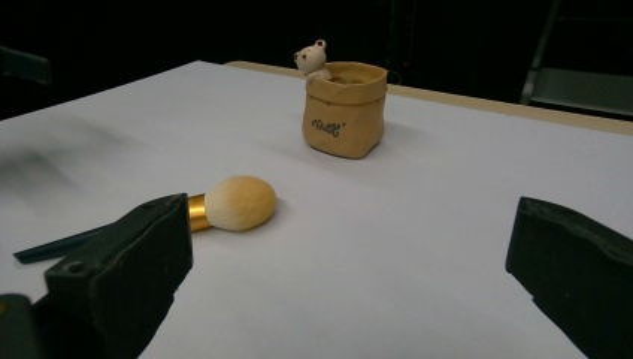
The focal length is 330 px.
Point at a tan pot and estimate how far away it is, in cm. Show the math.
Position in the image: (344, 121)
Opposite edges: (305, 106), (382, 112)
Size in the image = sqrt((382 - 305)**2 + (112 - 106)**2) = 77 px
Real size ~ 7.6 cm
Depth = focal length * real size / size in the image = 330 * 7.6 / 77 = 32.6 cm
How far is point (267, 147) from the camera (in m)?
0.358
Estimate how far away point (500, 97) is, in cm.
144.3
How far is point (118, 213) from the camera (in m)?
0.282
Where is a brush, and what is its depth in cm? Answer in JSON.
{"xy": [232, 208], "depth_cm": 23.7}
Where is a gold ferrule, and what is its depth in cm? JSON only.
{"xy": [199, 222], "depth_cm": 24.5}
